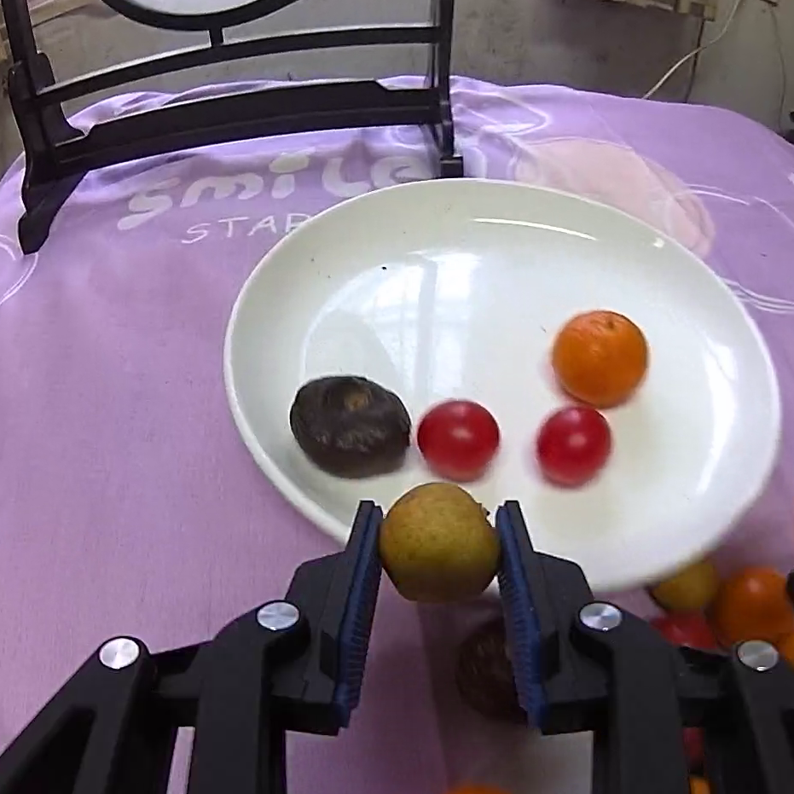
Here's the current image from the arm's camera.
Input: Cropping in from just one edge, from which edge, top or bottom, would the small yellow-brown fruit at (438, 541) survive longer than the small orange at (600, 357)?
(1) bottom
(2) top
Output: 2
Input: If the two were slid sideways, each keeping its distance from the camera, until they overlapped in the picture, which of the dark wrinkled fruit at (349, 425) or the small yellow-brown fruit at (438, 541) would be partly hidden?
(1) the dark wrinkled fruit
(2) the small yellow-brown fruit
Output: 1
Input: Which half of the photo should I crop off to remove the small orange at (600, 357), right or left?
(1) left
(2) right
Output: 2
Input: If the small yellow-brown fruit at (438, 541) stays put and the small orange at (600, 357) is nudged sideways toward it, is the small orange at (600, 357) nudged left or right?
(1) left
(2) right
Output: 1
